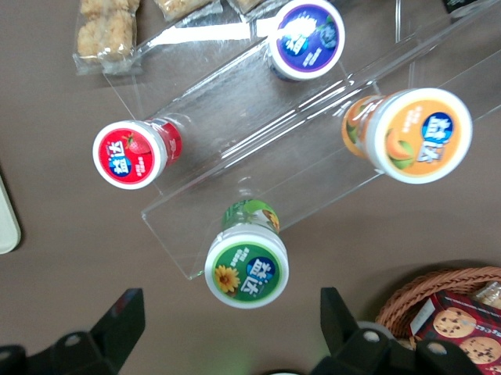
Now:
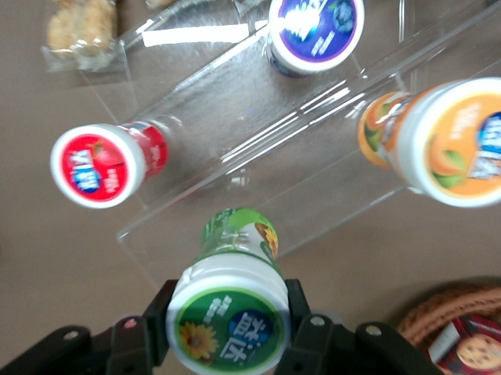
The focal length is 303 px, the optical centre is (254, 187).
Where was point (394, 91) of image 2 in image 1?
[371, 94]
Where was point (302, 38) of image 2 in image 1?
[295, 53]
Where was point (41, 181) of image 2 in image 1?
[65, 172]
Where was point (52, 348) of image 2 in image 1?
on the gripper
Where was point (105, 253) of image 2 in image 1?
[121, 237]
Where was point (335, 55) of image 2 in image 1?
[322, 66]
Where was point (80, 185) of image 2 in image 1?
[114, 170]
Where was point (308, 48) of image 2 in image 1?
[300, 60]
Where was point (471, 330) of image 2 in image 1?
[445, 304]
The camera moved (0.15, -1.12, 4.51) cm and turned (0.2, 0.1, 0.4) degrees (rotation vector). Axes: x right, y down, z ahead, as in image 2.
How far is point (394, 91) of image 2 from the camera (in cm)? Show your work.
In image 1: (371, 94)
Lens distortion: small
Corrected for the turn = (371, 94) rotated by (-0.2, -0.1, -0.4) degrees = (370, 94)
Disparity in x = 370 - 394 = -24 px
Pixels from centre = 370 - 254 = 116 px
Depth = (focal length * move right - pixels from centre * move ahead) / disparity = (303 * 0.15 - 116 * 4.51) / (-24) = (45.45 - 523.16) / (-24) = -477.71 / (-24) = 19.9 cm
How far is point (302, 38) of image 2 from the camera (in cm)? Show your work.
In image 1: (295, 53)
Lens distortion: small
Corrected for the turn = (295, 53) rotated by (-0.2, -0.1, -0.4) degrees = (293, 54)
Disparity in y = 54 - 38 = 16 px
Pixels from centre = 54 - 187 = -133 px
Depth = (focal length * move down - pixels from centre * move ahead) / disparity = (303 * (-1.12) - (-133) * 4.51) / 16 = (-339.36 - (-599.83)) / 16 = 260.47 / 16 = 16.3 cm
